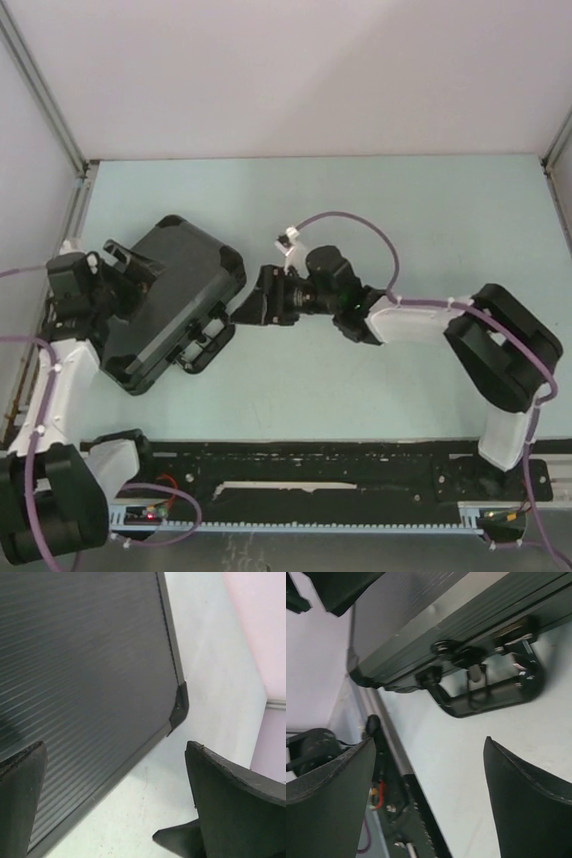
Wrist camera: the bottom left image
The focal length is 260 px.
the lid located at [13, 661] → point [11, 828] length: 3 inches
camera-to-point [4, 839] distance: 4 inches
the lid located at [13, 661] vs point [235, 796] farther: the lid located at [13, 661]
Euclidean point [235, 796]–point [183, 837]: 9 inches
